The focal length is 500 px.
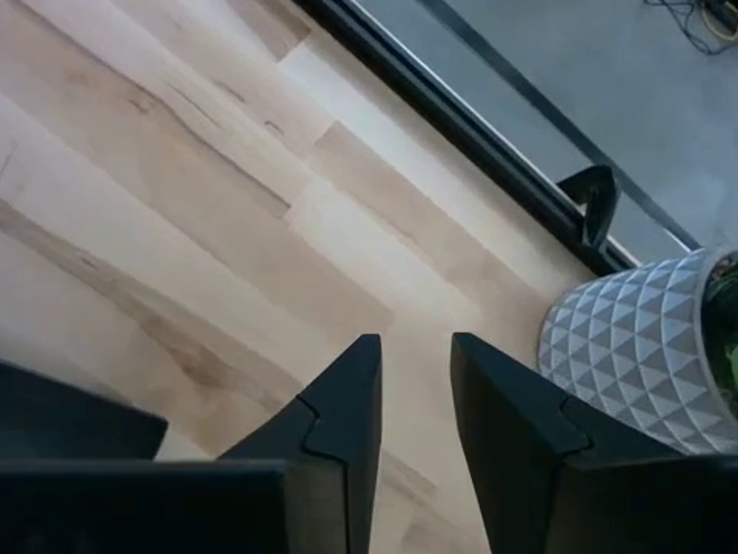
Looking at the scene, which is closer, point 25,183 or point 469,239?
point 25,183

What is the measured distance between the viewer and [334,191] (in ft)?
1.112

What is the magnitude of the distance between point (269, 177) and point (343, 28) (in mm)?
129

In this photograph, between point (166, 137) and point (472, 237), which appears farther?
point (472, 237)

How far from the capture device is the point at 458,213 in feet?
1.232

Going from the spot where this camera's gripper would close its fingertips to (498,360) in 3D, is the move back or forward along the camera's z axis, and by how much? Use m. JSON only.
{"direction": "back", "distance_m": 0.020}

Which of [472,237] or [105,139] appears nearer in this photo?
[105,139]

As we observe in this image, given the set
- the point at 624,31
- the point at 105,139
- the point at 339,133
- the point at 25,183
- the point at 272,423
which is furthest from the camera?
the point at 624,31

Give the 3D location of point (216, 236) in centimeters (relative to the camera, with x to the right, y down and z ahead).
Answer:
(-9.1, -2.4, 30.1)

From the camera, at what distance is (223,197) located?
1.012 feet

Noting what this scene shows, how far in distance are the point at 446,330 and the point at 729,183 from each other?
224.4 cm

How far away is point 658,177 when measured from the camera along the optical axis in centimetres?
185.2

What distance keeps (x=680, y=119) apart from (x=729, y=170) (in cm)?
31.4

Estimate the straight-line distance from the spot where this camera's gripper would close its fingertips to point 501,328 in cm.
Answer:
27.3

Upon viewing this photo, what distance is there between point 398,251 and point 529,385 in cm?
27.2

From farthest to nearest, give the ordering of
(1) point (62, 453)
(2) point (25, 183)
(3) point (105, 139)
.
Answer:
(3) point (105, 139), (2) point (25, 183), (1) point (62, 453)

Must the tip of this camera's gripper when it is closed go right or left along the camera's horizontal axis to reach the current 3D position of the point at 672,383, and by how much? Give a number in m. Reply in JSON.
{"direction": "right", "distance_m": 0.155}

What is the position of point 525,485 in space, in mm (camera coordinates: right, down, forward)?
(22, 29, 70)

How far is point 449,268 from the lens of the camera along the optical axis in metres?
0.361

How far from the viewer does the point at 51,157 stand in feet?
0.905

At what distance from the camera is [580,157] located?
67.43 inches

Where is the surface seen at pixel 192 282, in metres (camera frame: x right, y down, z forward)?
(-0.101, 0.003, 0.290)

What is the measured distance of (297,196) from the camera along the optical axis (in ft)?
1.075

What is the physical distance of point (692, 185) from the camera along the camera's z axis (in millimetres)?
1918

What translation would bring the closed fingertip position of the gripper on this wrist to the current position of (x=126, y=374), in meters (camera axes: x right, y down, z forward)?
(-0.141, 0.033, 0.157)

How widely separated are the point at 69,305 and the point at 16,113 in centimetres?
11.1

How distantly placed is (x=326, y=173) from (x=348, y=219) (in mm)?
35
